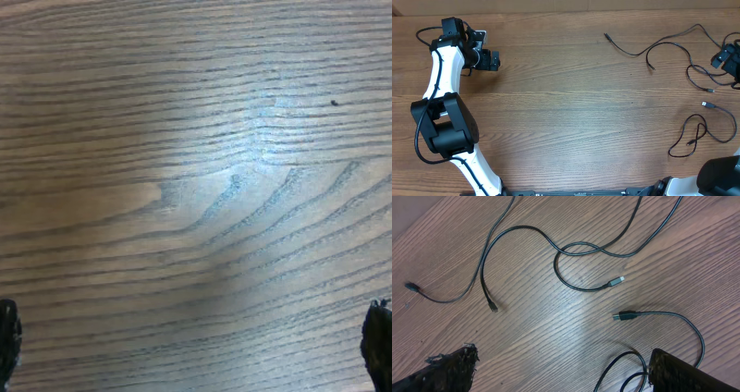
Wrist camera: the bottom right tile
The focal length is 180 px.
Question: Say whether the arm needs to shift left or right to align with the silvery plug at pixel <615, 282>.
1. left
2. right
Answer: 2. right

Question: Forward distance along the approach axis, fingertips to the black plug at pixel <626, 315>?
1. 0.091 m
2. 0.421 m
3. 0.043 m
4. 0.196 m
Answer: 4. 0.196 m

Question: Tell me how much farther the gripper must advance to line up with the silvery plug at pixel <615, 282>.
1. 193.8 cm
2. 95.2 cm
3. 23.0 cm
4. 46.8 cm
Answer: 3. 23.0 cm

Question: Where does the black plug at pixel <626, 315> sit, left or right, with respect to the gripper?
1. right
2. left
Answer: 1. right

